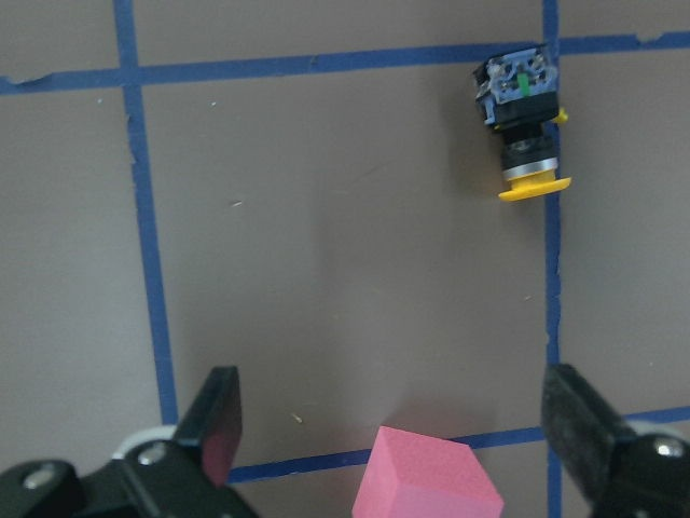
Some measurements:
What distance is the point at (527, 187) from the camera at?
~0.276m
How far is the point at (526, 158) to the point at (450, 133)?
~0.048m
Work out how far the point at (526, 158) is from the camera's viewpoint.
~0.273m
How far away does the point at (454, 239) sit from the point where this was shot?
~0.305m
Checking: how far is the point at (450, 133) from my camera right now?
~0.297m
